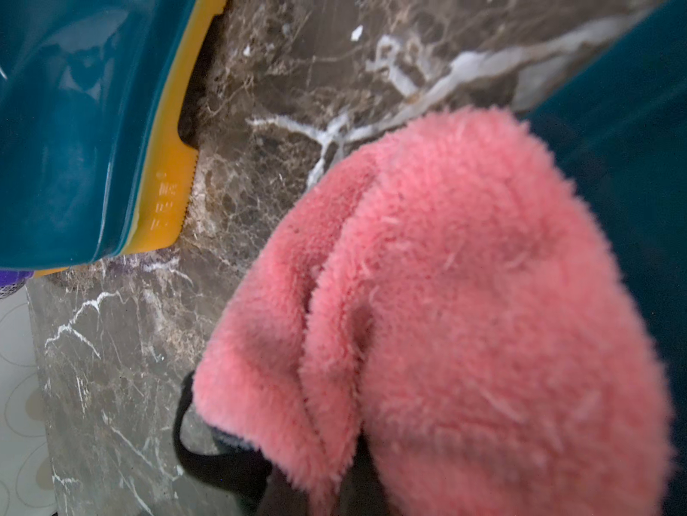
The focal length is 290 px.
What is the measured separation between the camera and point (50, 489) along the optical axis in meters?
0.46

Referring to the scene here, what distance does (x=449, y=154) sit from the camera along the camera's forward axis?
73 millimetres

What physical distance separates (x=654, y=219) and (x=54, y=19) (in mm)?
180

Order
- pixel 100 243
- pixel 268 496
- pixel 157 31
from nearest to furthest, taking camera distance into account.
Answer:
pixel 268 496 → pixel 157 31 → pixel 100 243

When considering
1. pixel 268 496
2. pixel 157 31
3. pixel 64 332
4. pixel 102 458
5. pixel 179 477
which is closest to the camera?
pixel 268 496

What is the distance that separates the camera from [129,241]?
13.8cm

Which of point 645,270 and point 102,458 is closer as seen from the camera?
point 645,270

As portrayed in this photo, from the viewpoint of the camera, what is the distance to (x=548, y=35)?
2.74 inches

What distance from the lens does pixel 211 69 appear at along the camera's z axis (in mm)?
133

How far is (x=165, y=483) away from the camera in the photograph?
20.0 centimetres

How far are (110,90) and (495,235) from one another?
0.470 feet

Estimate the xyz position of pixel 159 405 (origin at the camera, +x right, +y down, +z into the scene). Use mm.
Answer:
(-130, 97, 195)

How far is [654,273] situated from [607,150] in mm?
27

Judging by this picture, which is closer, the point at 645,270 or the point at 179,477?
the point at 645,270

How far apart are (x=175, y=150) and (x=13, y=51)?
0.06 m

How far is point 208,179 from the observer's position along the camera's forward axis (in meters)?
0.14

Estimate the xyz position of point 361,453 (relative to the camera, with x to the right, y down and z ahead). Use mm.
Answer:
(4, 48, 76)

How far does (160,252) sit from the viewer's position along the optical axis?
0.17 m

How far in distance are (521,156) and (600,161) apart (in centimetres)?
1.6

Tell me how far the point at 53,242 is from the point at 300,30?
133mm

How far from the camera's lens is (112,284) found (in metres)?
0.22

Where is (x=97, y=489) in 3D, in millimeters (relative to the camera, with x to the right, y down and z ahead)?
(-267, 233, 295)

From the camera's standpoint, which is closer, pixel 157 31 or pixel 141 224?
pixel 157 31
